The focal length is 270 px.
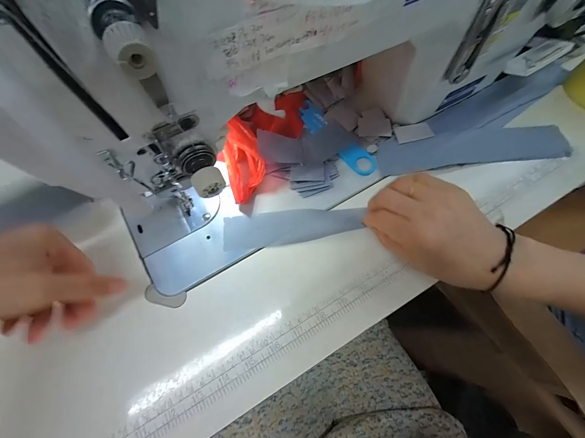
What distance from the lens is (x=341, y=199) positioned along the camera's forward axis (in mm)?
298

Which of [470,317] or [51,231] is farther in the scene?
[470,317]

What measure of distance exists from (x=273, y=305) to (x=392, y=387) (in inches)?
11.85

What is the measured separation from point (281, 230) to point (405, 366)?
1.133ft

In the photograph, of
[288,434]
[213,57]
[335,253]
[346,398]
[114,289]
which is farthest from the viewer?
[346,398]

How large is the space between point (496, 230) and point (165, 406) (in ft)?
1.068

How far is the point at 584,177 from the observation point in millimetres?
310

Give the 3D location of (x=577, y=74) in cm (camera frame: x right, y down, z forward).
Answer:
(36.5, -18.5, 34.0)

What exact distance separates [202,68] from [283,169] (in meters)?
0.178

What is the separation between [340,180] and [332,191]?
0.057ft

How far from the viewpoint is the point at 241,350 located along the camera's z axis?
24.8 centimetres

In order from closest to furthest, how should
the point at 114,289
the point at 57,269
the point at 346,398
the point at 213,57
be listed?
the point at 213,57
the point at 57,269
the point at 114,289
the point at 346,398

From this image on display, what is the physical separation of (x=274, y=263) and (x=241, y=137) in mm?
138

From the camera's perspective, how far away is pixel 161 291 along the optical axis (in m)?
0.264

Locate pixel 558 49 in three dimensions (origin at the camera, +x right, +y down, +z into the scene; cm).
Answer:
(26.3, -16.8, 26.3)

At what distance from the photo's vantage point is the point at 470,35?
0.698 feet

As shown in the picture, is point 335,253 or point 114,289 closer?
point 114,289

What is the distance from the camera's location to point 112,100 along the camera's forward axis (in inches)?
4.93

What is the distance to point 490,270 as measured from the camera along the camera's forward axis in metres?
0.212

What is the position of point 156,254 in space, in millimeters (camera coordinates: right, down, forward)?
(-143, 37, 278)

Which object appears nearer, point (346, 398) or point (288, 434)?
point (288, 434)

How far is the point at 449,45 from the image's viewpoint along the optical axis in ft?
0.727

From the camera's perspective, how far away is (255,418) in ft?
1.242
